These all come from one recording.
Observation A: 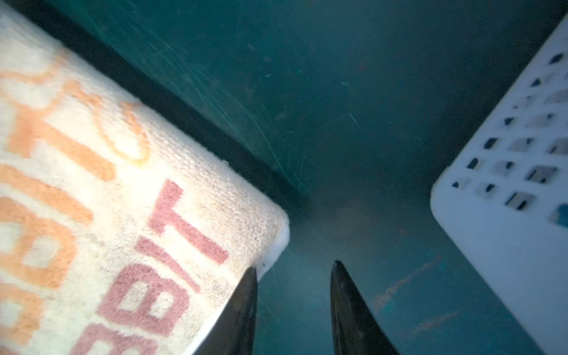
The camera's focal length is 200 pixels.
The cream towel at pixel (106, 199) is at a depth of 8.8 centimetres.
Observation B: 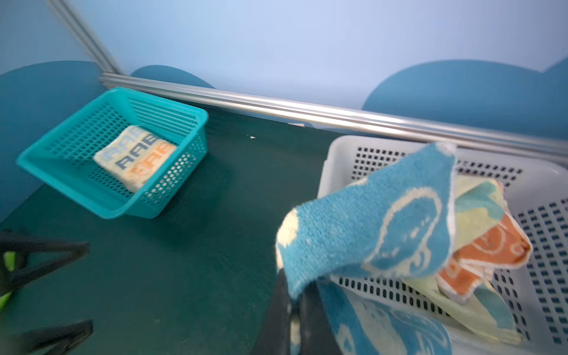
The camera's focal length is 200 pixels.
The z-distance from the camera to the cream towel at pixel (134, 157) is 50.4 centimetres.
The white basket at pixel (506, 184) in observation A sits 8.1 centimetres from the camera.
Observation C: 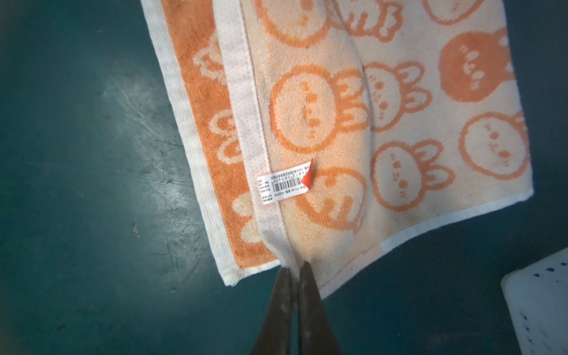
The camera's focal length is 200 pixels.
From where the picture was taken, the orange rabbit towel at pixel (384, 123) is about 13.7 centimetres away.
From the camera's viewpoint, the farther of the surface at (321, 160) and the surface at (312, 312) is the surface at (321, 160).
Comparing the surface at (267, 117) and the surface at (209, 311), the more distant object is the surface at (209, 311).
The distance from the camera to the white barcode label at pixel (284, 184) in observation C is 12.0 centimetres.
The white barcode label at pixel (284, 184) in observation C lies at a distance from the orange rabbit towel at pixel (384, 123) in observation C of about 8.0 centimetres.
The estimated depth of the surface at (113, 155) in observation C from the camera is 14.3 centimetres.
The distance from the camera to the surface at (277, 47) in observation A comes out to 9.0 centimetres.
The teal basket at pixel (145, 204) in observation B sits 37.9 centimetres from the camera.
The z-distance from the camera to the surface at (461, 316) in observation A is 15.1 centimetres.
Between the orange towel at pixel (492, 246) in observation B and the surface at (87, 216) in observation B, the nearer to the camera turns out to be the orange towel at pixel (492, 246) in observation B.
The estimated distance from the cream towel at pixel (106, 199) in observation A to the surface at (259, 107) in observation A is 7.9 centimetres.
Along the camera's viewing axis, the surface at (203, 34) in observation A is 8.6 centimetres out.
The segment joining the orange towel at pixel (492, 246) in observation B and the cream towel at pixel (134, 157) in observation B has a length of 71.5 centimetres.
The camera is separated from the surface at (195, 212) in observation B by 42.6 centimetres.
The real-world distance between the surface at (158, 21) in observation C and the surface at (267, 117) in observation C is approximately 9.4 centimetres.
